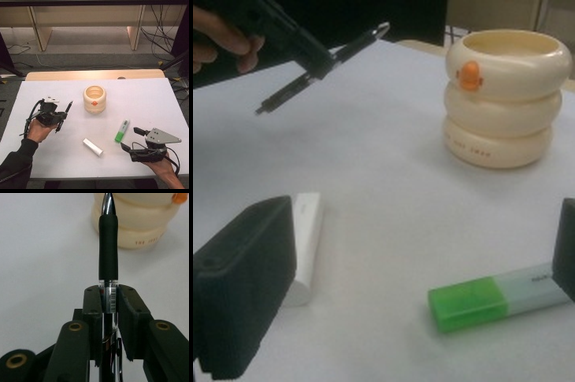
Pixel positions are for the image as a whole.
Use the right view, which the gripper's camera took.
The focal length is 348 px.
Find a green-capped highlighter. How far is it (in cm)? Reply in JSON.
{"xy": [497, 296], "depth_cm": 19.6}
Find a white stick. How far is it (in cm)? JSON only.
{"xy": [307, 232], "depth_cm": 23.8}
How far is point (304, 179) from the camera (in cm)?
31.5
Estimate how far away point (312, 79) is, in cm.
31.3
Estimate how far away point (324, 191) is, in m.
0.30
